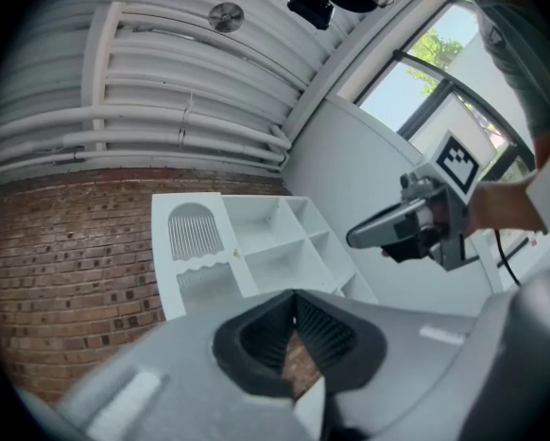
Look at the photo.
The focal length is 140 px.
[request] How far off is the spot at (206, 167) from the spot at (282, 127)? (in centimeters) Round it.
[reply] 97 cm
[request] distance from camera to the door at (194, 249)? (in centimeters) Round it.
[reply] That's 47 cm.
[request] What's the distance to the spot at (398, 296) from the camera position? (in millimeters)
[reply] Estimated at 778 mm.
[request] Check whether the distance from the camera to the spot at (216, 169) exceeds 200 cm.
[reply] no
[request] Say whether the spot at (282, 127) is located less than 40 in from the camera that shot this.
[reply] no
